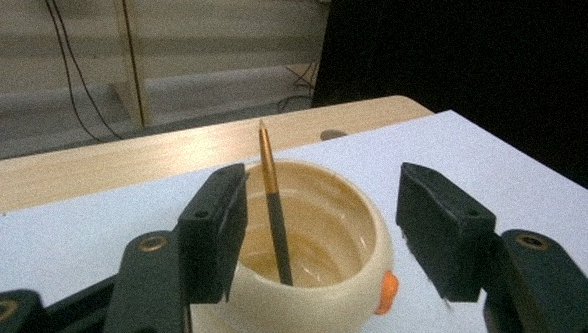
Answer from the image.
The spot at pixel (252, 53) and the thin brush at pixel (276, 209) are 149.8 cm apart.
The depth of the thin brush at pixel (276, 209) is 15.9 cm.
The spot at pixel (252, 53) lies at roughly 151.9 cm from the camera.
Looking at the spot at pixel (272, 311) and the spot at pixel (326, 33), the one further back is the spot at pixel (326, 33).
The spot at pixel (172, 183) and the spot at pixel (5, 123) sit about 134.3 cm from each other.
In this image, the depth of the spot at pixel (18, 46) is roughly 94.7 cm.
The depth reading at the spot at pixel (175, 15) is 119.4 cm.
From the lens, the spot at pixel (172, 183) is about 27.7 cm away.
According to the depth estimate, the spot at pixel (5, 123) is 115.4 cm from the camera.
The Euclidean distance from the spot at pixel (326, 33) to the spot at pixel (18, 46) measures 106.1 cm.
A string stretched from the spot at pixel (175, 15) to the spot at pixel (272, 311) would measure 134.8 cm.
